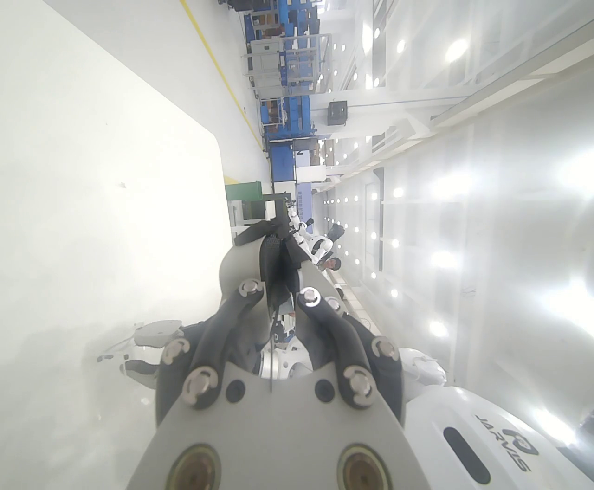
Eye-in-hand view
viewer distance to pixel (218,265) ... 64.3 centimetres.
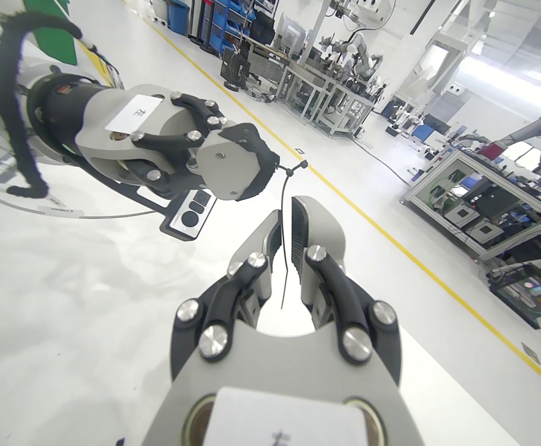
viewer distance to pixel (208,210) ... 23.0 centimetres.
